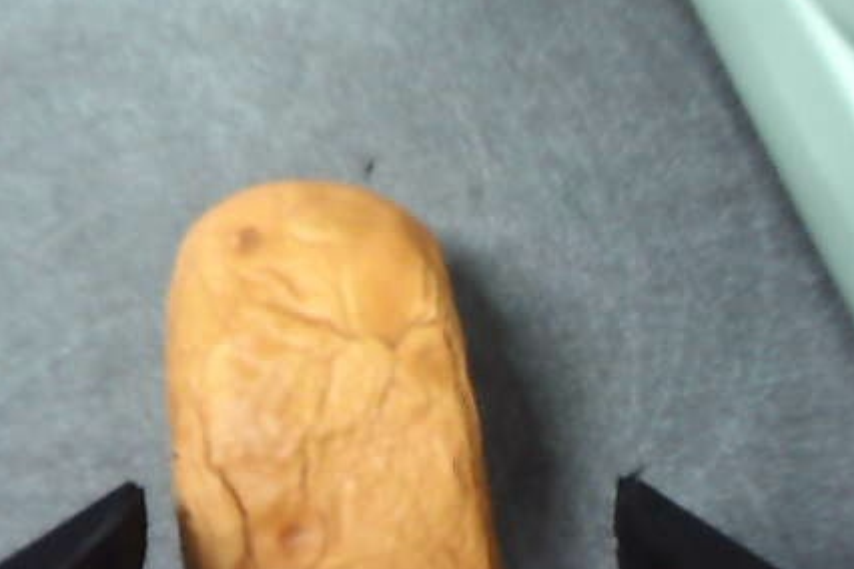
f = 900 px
In this picture, how far from the camera is the potato?
Answer:
12.0 cm.
How much do the fingers need to go left or right to get in line with the potato?
Answer:
Left by 0.7 cm.
